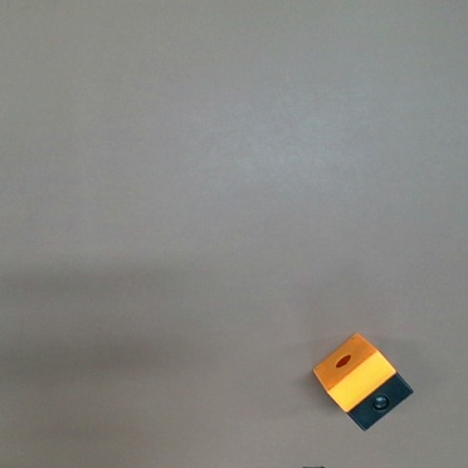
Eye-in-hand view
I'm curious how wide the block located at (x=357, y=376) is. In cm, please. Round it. 9 cm.
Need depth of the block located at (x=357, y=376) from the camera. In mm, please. 527 mm.
